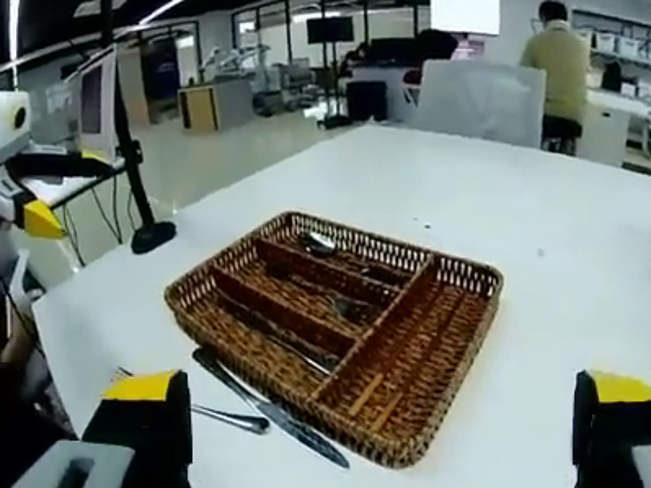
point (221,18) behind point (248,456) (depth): 17.6 feet
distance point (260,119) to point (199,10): 10.0 feet
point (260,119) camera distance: 17.1 feet
